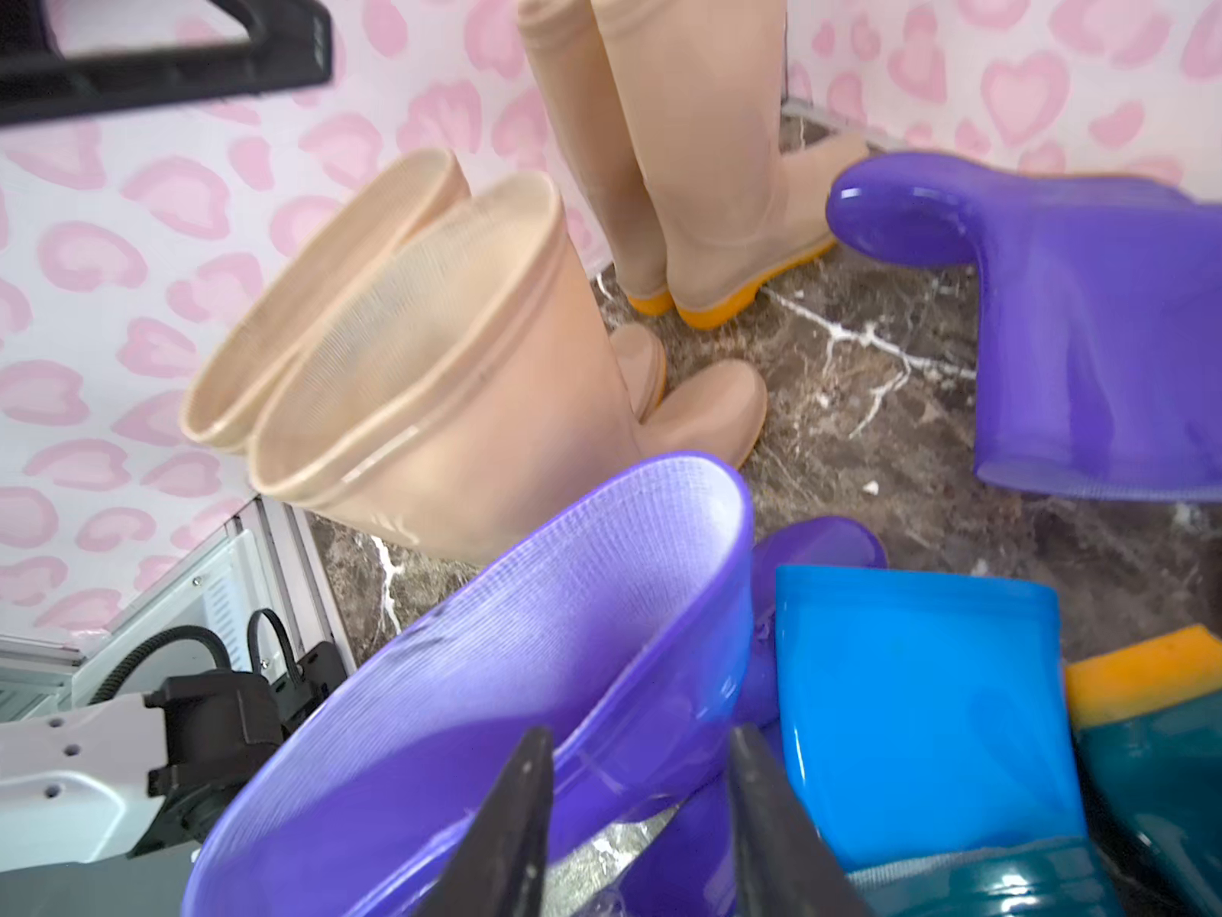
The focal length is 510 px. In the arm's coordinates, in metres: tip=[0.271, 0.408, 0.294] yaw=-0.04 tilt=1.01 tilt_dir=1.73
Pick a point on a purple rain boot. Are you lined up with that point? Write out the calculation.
Purple rain boot: at (1171, 374)
Where the gripper would land if it went straight down: (765, 770)
Offset right in the picture ≈ 0.248 m
Offset up in the picture ≈ 0.180 m
Picture right, in the arm's axes = (cos(yaw), sin(yaw)) = (cos(-0.04), sin(-0.04)) = (0.999, -0.040)
Picture up, in the arm's axes = (-sin(yaw), cos(yaw)) = (0.040, 0.999)
Move = offset right * picture right + offset up * picture up = 0.248 * (0.999, -0.040) + 0.180 * (0.040, 0.999) = (0.255, 0.170) m
Goal = tip + move = (0.271, 0.408) + (0.255, 0.170) = (0.526, 0.578) m
Distance to move = sqrt(0.255^2 + 0.170^2) = 0.306 m
Lined up (within 0.02 m)? 0.306 >= 0.02, so no
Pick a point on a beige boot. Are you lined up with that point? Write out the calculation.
Beige boot: at (739, 199)
Where the gripper would land if it went straight down: (765, 770)
Offset right in the picture ≈ 0.030 m (measured parallel to the ground, though from here the point appears left of the landing spot)
Offset up in the picture ≈ 0.370 m
Picture right, in the arm's axes = (cos(yaw), sin(yaw)) = (cos(-0.04), sin(-0.04)) = (0.999, -0.040)
Picture up, in the arm's axes = (-sin(yaw), cos(yaw)) = (0.040, 0.999)
Move = offset right * picture right + offset up * picture up = 0.030 * (0.999, -0.040) + 0.370 * (0.040, 0.999) = (0.045, 0.368) m
Goal = tip + move = (0.271, 0.408) + (0.045, 0.368) = (0.316, 0.776) m
Distance to move = sqrt(0.045^2 + 0.368^2) = 0.371 m
Lined up (within 0.02 m)? 0.371 >= 0.02, so no
